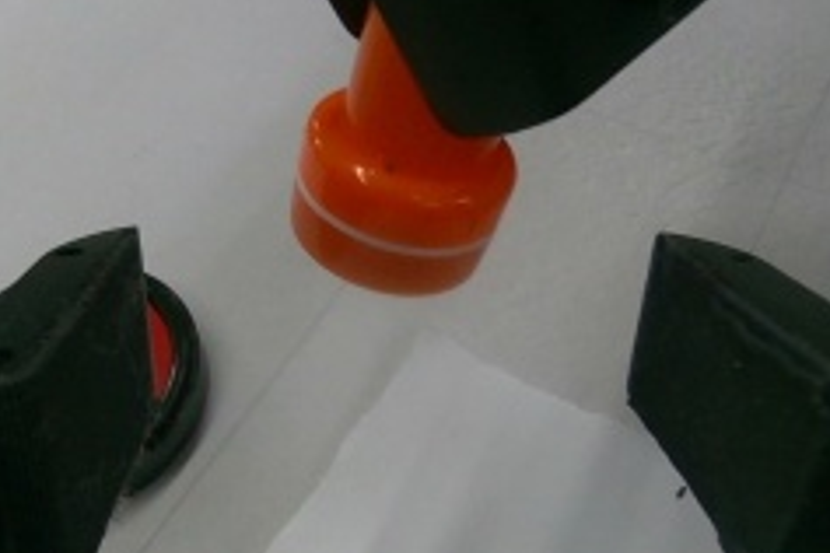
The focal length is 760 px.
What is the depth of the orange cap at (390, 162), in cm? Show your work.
True size ≈ 2.5 cm
Endpoints: (314, 118), (496, 223)
Size in pixels = sqrt((496 - 314)^2 + (223 - 118)^2) = 210 px
Depth = focal length * true size / size in pixels = 760 * 2.5 / 210 = 9.0 cm
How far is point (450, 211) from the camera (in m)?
0.087
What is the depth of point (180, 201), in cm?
23.6
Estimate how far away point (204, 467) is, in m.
0.189
